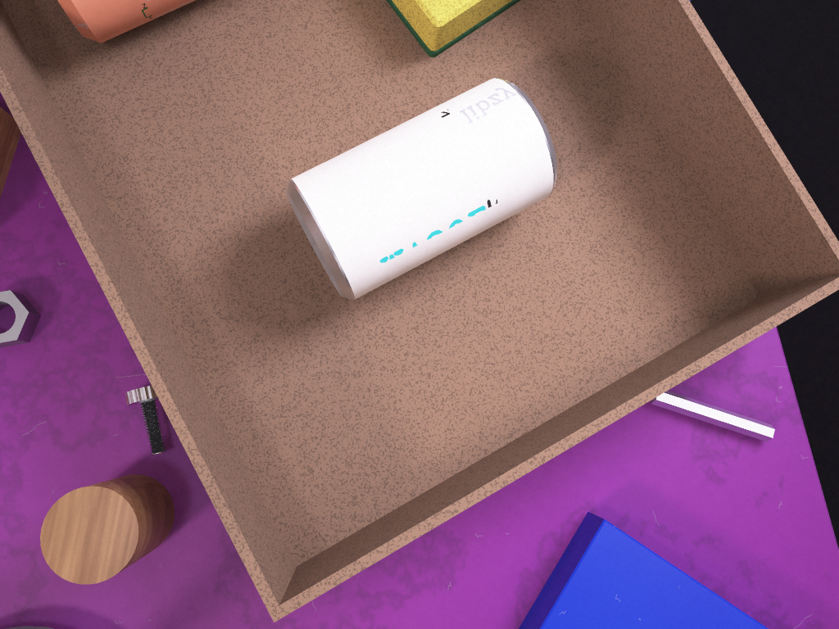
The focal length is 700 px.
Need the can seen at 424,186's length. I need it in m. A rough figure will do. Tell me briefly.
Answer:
Probably 0.12m.
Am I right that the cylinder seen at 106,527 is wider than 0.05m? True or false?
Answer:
False.
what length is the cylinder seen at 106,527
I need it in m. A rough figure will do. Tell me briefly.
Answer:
That's around 0.06m.
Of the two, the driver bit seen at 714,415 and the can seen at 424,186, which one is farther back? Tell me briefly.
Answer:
The driver bit is further.
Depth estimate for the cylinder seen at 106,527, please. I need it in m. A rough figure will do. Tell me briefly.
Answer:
Depth: 0.30m.
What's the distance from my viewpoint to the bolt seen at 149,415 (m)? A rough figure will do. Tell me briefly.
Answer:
0.35m, roughly.
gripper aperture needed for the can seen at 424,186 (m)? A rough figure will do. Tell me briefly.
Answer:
That'd be about 0.06m.
